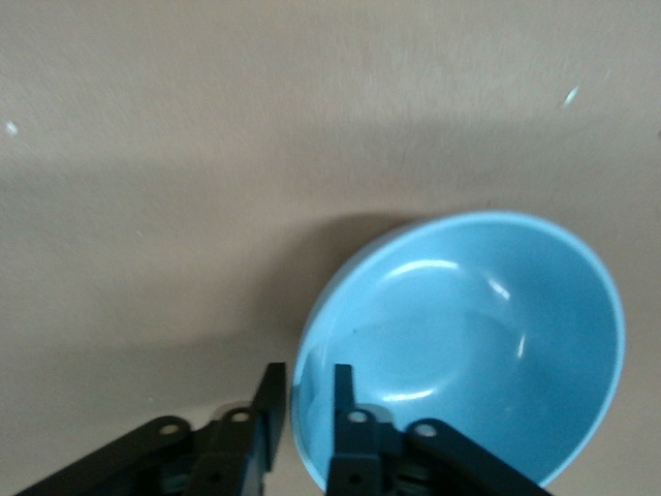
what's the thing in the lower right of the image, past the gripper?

It's a shiny light blue bowl.

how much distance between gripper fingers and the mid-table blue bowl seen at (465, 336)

about 80 mm

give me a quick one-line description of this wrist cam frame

A black two-finger gripper is straddling the rim of an empty, glossy light blue bowl on a plain beige-grey surface.

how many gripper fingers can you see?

Two fingers

